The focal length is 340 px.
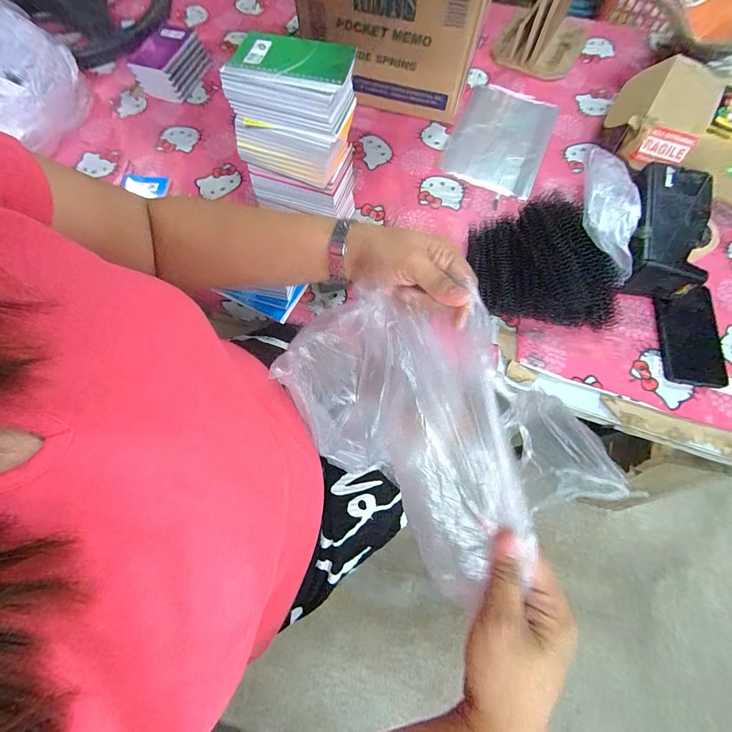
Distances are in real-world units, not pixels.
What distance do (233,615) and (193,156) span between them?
0.75 meters

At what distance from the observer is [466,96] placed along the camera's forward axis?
2.299ft

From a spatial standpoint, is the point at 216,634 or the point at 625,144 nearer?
the point at 216,634

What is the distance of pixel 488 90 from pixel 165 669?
94.8 centimetres

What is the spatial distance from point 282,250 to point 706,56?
87.7 centimetres

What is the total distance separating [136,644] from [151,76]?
891mm

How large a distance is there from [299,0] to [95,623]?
2.774 ft

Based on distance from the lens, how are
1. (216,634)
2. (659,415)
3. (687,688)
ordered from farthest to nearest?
1. (687,688)
2. (659,415)
3. (216,634)

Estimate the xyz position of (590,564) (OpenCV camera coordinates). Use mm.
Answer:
(665, 591, 1040)

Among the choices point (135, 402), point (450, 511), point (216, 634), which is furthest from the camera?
point (450, 511)

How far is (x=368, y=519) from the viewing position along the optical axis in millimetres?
437

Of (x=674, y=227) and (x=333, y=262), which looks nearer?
(x=333, y=262)

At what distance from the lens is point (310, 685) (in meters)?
0.93

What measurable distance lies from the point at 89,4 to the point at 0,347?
1038 millimetres

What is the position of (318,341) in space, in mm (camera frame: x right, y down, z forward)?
(-46, -24, 319)

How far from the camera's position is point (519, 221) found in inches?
20.26

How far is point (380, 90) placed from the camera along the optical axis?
63.9 centimetres

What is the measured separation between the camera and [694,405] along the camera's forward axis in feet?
1.59

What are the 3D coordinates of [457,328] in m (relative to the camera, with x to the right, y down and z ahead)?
(0.073, -0.031, 0.278)

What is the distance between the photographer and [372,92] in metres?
0.65

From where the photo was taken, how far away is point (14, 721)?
103 mm

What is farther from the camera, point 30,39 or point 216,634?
point 30,39

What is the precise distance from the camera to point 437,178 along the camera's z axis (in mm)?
611
